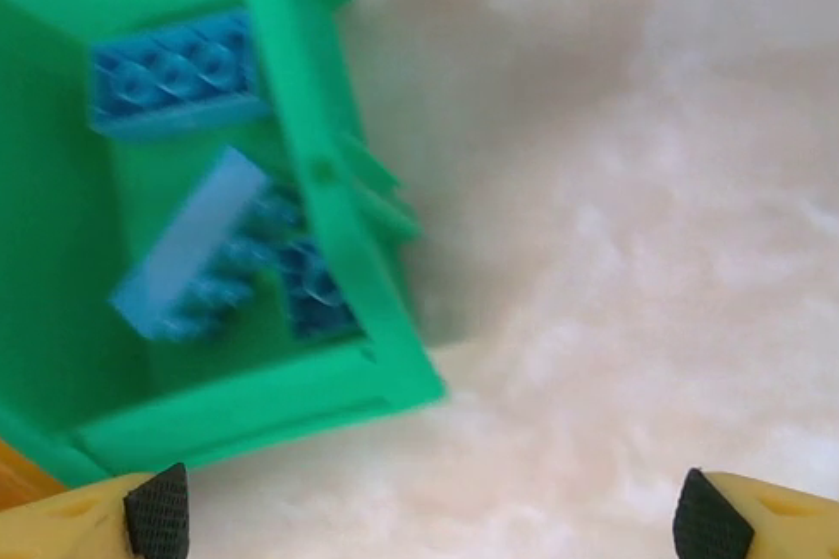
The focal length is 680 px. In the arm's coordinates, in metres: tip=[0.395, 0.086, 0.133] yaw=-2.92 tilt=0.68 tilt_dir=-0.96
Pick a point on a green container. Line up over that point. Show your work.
Green container: pixel (373, 391)
Where the gripper would land: (539, 430)
Offset right in the picture ≈ -0.040 m
Offset up in the picture ≈ 0.013 m
Picture right, in the arm's axes = (cos(yaw), sin(yaw)) = (cos(-2.92), sin(-2.92)) = (-0.976, -0.220)
Picture up, in the arm's axes = (-sin(yaw), cos(yaw)) = (0.220, -0.976)
Move = offset right × picture right + offset up × picture up = -0.040 × (-0.976, -0.220) + 0.013 × (0.220, -0.976) = (0.042, -0.004) m
New position = tip + move = (0.395, 0.086) + (0.042, -0.004) = (0.437, 0.082) m
Distance to move = √(0.042² + (-0.004)²) = 0.042 m
Lined up already (within 0.02 m)? 0.042 ≥ 0.02, so no
